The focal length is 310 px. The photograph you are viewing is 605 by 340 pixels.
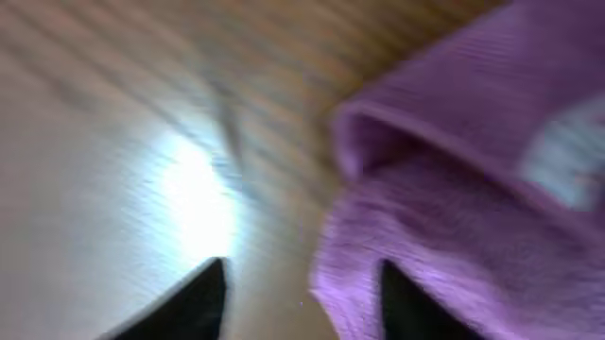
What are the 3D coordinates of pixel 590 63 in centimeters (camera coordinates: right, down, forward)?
(9.6, -3.5, 10.1)

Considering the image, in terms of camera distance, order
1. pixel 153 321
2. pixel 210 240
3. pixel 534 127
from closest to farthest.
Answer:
1. pixel 153 321
2. pixel 534 127
3. pixel 210 240

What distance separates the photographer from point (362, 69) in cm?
12.5

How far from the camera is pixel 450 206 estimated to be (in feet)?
0.35

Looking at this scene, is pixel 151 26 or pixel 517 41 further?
pixel 151 26

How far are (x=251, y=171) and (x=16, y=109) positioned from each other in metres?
0.12

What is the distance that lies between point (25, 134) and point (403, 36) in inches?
7.07

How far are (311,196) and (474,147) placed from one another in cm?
7.1

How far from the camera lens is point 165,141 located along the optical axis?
5.61 inches

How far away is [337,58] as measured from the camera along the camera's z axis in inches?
4.91

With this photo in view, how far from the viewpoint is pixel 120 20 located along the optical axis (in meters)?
0.13

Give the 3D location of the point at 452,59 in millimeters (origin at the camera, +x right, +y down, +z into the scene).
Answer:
(52, -37, 104)

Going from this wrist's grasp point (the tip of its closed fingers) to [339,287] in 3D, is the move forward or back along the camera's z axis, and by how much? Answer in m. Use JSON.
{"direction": "forward", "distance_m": 0.033}

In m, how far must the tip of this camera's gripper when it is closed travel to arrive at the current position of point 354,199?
0.04

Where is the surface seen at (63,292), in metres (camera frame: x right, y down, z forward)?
(-0.137, 0.072, 0.177)

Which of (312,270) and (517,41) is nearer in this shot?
(517,41)

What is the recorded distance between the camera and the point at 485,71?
0.10 meters

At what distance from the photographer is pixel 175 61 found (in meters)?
0.13

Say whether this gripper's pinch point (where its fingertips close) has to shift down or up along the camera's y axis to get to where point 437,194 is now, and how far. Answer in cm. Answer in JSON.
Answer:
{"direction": "up", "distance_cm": 2.6}

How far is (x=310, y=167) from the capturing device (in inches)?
5.53

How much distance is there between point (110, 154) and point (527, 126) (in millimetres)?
173

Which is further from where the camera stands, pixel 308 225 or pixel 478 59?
pixel 308 225

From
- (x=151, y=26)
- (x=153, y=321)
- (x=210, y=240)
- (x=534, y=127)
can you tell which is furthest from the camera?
(x=210, y=240)

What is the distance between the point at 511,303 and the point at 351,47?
0.374 ft

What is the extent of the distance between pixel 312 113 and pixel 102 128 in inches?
3.90

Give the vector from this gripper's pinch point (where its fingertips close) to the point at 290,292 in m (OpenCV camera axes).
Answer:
(-0.005, 0.031, 0.068)

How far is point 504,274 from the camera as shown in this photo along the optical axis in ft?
0.35
